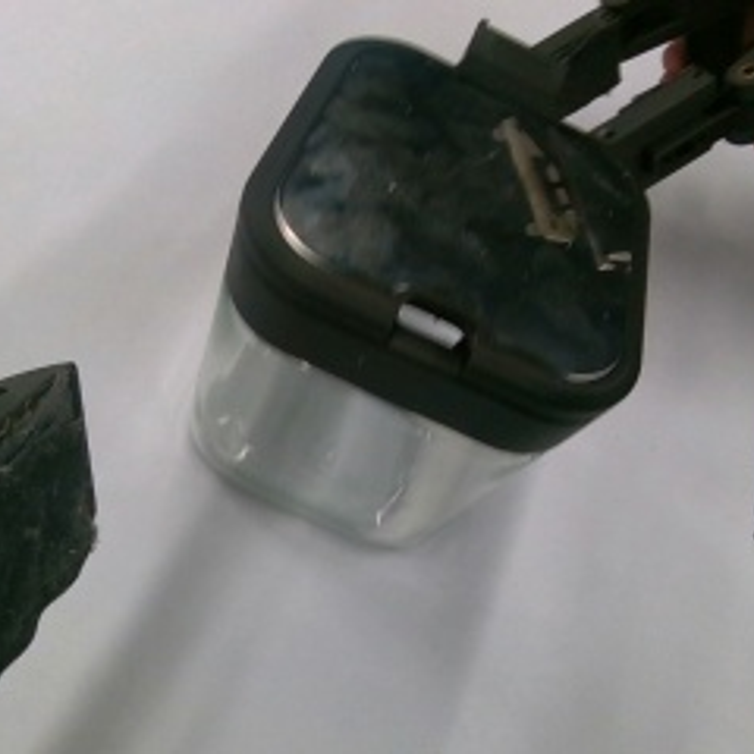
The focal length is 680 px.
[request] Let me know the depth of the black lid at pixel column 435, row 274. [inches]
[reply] 4.4 in
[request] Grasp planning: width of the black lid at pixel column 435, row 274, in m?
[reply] 0.072 m
